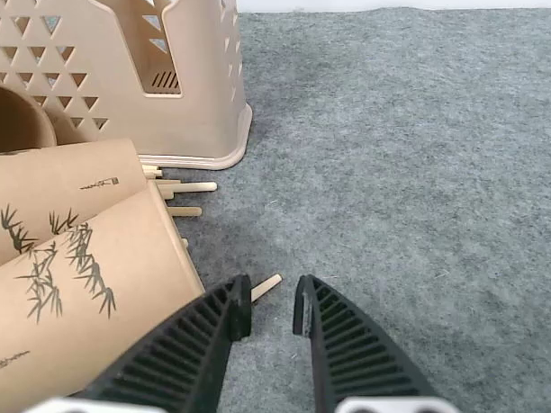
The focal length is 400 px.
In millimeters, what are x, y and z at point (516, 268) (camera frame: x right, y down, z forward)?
(126, 32, 211)

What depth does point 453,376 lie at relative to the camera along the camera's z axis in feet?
0.59

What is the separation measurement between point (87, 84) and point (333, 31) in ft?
0.79

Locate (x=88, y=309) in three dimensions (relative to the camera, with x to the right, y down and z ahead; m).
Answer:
(-0.063, 0.035, 0.139)

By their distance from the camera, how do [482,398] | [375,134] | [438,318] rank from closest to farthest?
[482,398] → [438,318] → [375,134]

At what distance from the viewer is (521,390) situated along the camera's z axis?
17.4cm

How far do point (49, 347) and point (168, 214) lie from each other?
0.06 m

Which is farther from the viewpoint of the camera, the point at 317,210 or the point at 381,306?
the point at 317,210

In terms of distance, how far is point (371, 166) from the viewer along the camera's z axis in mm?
266

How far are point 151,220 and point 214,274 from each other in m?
0.07

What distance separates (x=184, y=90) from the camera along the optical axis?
22.4cm

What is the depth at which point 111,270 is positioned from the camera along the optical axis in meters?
0.14

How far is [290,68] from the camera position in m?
0.34

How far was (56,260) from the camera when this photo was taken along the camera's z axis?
147 mm

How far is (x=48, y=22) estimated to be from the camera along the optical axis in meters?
0.21

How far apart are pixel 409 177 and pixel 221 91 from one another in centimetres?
12.8

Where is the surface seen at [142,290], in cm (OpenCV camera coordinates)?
(-4.7, 3.0, 14.4)

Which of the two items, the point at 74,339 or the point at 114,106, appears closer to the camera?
the point at 74,339

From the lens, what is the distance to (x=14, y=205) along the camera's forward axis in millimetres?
166

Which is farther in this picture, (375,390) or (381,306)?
(381,306)

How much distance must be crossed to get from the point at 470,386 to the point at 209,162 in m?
0.19

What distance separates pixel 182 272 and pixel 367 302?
0.331 ft

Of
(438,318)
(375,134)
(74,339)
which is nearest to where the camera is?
(74,339)
